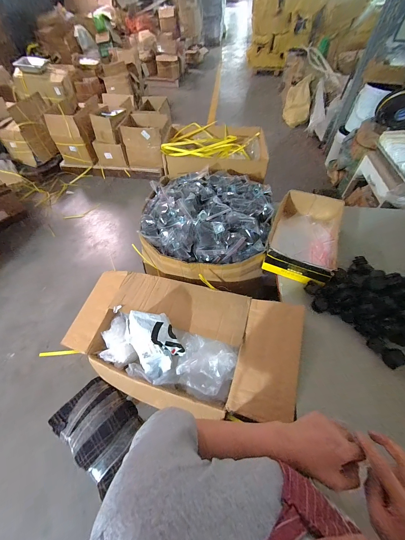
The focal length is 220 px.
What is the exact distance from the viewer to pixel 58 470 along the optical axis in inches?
44.38

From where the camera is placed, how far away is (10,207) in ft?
6.858

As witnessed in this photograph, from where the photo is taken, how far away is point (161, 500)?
0.168 m

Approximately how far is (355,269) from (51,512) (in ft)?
5.588

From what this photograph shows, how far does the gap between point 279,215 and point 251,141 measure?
596 millimetres

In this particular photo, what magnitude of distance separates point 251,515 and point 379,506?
271 mm

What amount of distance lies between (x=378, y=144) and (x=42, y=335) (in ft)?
8.383

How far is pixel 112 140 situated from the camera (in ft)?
7.630

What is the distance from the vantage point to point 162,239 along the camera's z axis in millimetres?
809

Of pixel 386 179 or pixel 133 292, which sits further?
pixel 386 179

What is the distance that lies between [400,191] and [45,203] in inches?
111.74

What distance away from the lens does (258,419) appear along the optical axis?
0.567 meters

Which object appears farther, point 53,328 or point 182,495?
point 53,328

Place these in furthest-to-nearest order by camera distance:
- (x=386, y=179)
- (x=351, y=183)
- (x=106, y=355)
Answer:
(x=351, y=183)
(x=386, y=179)
(x=106, y=355)

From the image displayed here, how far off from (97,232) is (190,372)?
5.856 feet

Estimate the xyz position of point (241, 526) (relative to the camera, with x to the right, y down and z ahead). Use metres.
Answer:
(0.031, 0.201, 0.174)

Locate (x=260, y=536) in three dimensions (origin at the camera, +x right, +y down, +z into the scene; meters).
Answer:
(0.045, 0.208, 0.173)

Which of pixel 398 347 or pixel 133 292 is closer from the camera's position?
pixel 398 347

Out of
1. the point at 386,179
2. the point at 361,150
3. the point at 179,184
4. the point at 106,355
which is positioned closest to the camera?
the point at 106,355

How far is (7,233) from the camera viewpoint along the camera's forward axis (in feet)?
6.680

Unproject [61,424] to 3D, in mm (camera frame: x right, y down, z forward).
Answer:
(-478, 522, 750)

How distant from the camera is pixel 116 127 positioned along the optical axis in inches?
87.76

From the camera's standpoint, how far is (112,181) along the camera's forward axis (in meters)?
2.596
